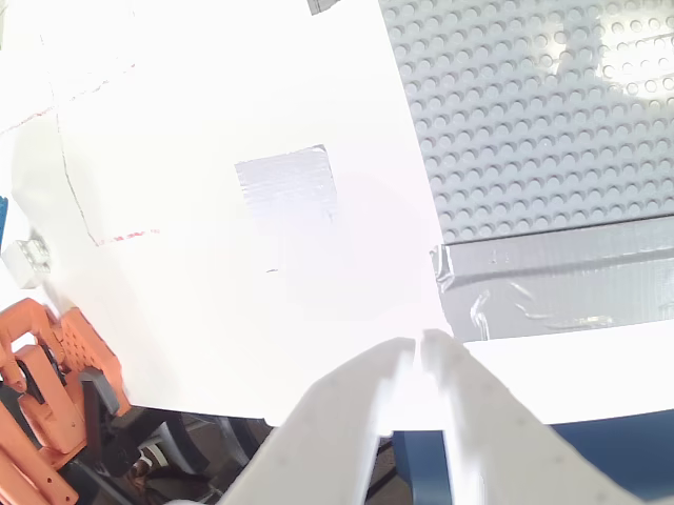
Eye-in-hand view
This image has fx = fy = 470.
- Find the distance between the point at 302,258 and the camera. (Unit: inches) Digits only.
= 10.3
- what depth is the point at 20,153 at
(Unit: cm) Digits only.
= 34.6
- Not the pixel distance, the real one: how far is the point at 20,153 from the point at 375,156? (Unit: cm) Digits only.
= 34.8
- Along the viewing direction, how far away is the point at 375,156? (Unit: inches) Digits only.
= 9.0
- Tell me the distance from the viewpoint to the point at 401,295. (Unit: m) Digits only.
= 0.246
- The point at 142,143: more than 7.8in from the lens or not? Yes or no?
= yes
